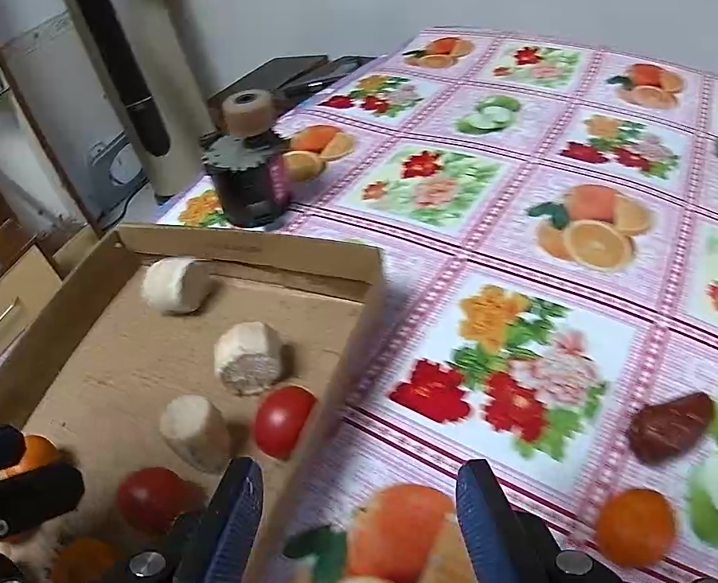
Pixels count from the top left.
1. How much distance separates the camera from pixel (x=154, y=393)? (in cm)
It's about 25.1 cm away.
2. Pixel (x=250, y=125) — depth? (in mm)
Its depth is about 311 mm.
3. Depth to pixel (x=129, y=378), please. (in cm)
That's 26.2 cm.
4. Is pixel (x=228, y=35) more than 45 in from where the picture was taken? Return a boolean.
true
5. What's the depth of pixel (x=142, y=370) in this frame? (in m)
Maybe 0.265 m.
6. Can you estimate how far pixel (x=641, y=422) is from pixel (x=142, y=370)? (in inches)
That's roughly 10.2 in.
